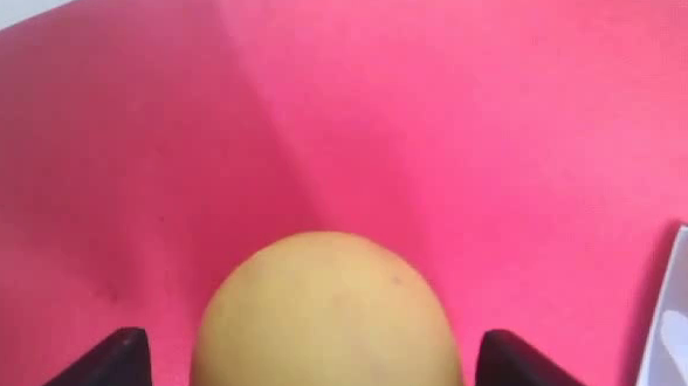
| lens-to-yellow lemon located at x=325, y=363 distance | 97 mm |
| the yellow lemon located at x=325, y=363 lateral offset from jaws | right by 3 mm |
